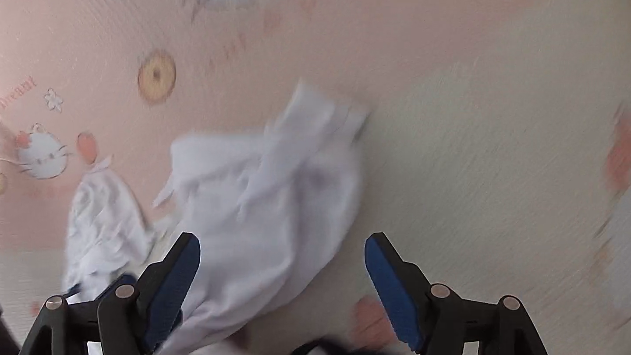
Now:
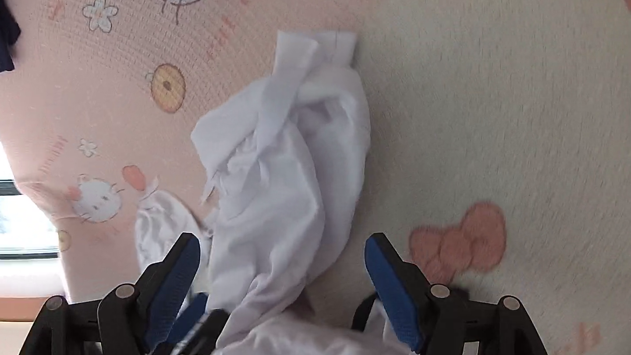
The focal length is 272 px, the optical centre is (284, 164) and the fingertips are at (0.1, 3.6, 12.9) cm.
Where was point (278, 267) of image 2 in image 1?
[235, 301]
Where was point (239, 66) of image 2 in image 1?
[238, 88]
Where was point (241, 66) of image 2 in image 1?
[239, 89]
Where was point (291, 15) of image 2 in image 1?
[307, 62]
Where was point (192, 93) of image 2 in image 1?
[180, 94]
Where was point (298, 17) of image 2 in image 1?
[314, 67]
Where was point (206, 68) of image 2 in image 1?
[203, 75]
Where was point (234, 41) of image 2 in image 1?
[241, 61]
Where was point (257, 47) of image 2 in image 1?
[262, 76]
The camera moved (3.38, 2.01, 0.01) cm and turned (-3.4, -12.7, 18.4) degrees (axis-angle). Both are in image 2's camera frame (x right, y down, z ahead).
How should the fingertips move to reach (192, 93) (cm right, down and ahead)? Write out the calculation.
Match in image 1: (180, 94)
Lens distortion: too large to triangulate
Depth ≈ 32.8 cm
Right of the camera ≈ -11.9 cm
Down from the camera ≈ -9.2 cm
From the fingertips = (right, down, depth) - fingertips = (-11.9, -9.2, 32.8) - (0.1, 3.6, 12.9) = (-12.0, -12.8, 19.9) cm
Between the fingers? no
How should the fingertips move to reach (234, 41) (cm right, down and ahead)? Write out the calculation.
Match in image 1: (241, 61)
Lens distortion: small
Corrected for the turn = (241, 61) rotated by (3.4, 12.7, -18.4) degrees = (268, 54)
Shift in x = 268 - 234 = 34 px
Pixels from centre = 268 - 284 = -16 px
Depth = (focal length × move right - pixels from centre × move ahead) / shift = (272 × 3.38 - (-16) × 0.01) / 34 = (919.36 - (-0.16)) / 34 = 919.52 / 34 = 27.0 cm
Right of the camera ≈ -5.5 cm
Down from the camera ≈ -13.4 cm
From the fingertips = (right, down, depth) - fingertips = (-5.5, -13.4, 27.0) - (0.1, 3.6, 12.9) = (-5.6, -17.0, 14.1) cm
Between the fingers? no
